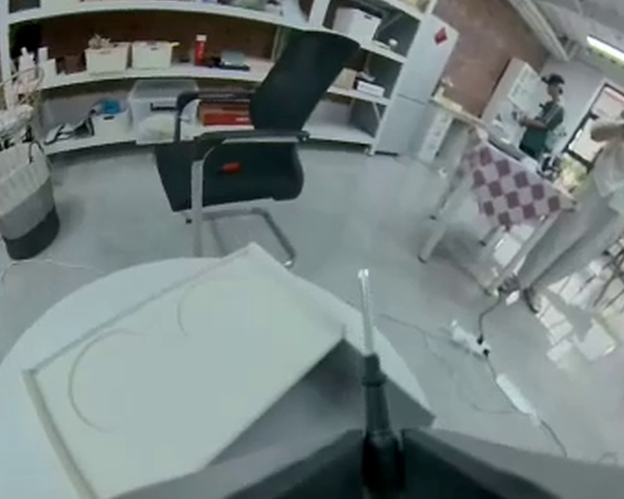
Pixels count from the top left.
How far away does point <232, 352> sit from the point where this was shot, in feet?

0.7 feet

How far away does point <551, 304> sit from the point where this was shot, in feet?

5.4 feet

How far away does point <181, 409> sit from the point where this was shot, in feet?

0.6 feet

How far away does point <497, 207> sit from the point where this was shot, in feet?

4.2 feet

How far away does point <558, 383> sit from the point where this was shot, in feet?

3.5 feet

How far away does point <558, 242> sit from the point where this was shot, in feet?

4.1 feet

